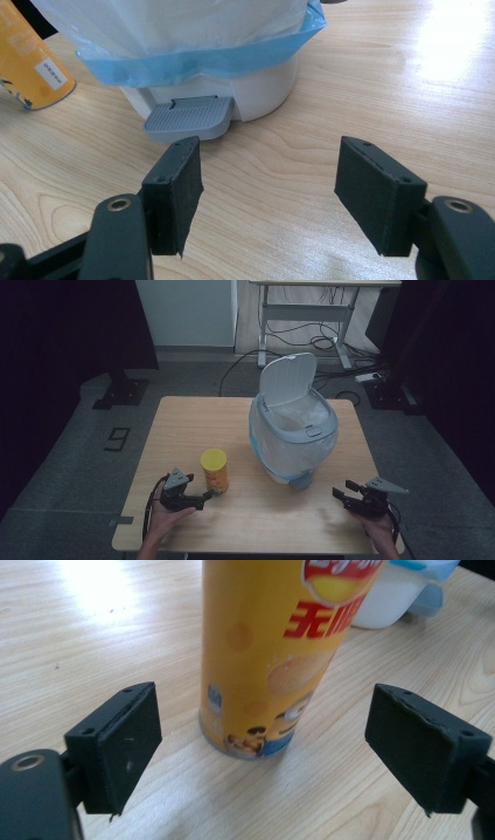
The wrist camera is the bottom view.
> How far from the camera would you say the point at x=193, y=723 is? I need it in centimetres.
16.9
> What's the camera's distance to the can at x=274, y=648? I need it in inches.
3.7
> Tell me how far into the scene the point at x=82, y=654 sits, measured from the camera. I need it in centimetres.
19.4
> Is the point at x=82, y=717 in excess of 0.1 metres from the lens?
Yes.
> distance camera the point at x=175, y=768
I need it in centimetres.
14.9
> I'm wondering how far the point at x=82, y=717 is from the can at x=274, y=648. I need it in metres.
0.137
